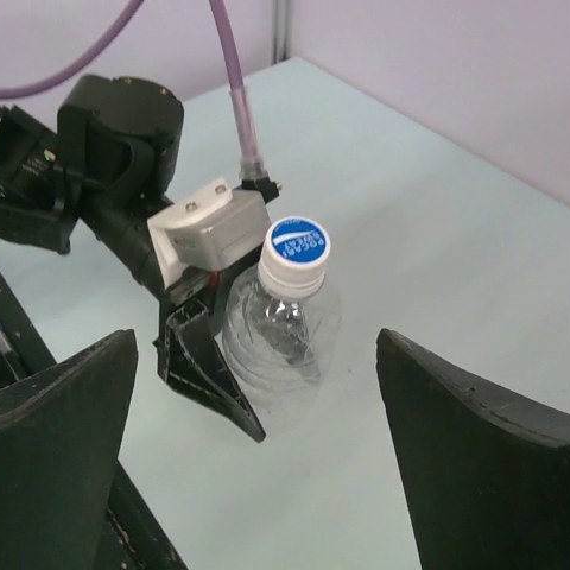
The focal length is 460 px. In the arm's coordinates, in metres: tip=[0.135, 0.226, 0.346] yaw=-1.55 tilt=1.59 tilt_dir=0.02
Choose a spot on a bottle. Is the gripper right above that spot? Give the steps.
Bottle: at (280, 331)
Spot straight below the gripper: (260, 542)
Gap right in the image ≈ 0.013 m
Gap up in the image ≈ 0.043 m
Image right, in the arm's axes = (cos(yaw), sin(yaw)) = (cos(-1.55), sin(-1.55)) = (0.021, -1.000)
Image up, in the arm's axes = (-sin(yaw), cos(yaw)) = (1.000, 0.021)
Move = gap right × image right + gap up × image up = 0.013 × (0.021, -1.000) + 0.043 × (1.000, 0.021) = (0.043, -0.012) m
Goal = tip + move = (0.135, 0.226) + (0.043, -0.012) = (0.178, 0.214) m
Distance to move = √(0.043² + (-0.012)²) = 0.045 m
Lined up (within 0.02 m)? 0.045 ≥ 0.02, so no
